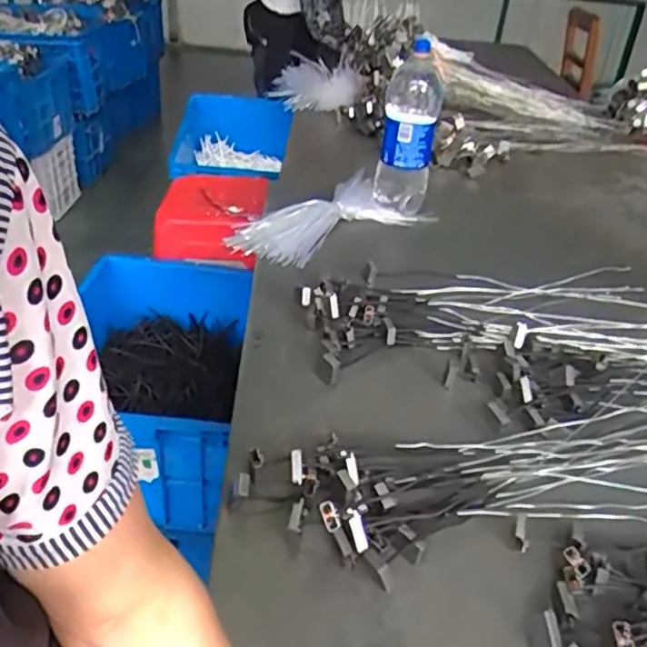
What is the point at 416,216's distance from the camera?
135.4cm

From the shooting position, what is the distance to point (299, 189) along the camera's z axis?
1.828 metres

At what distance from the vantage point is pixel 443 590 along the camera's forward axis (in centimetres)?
63.4

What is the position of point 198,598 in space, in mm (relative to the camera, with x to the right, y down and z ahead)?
(-72, 157, 375)

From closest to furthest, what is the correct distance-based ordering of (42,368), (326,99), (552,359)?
(42,368)
(552,359)
(326,99)

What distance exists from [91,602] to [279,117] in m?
2.084

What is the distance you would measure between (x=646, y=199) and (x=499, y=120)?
1.811 feet

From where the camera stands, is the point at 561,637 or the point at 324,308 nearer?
the point at 561,637

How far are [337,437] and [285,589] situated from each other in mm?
185

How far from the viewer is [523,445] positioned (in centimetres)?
79.1

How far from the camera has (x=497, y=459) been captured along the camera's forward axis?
2.529 feet

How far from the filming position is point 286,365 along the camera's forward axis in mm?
901

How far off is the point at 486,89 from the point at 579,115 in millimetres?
329

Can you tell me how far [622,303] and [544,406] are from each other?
390mm

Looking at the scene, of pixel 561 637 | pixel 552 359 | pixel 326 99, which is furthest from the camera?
pixel 326 99

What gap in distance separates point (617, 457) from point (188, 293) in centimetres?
107.9

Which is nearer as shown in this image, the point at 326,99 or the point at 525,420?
the point at 525,420

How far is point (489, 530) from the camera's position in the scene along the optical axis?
682 mm

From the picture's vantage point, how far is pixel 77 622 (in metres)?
0.340

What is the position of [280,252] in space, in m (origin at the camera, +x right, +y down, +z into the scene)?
(-0.077, -0.127, 1.166)

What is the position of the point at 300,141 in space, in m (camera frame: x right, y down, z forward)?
(-0.069, -0.541, 1.944)

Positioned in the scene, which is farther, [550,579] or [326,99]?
[326,99]

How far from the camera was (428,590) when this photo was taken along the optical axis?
63.7 cm
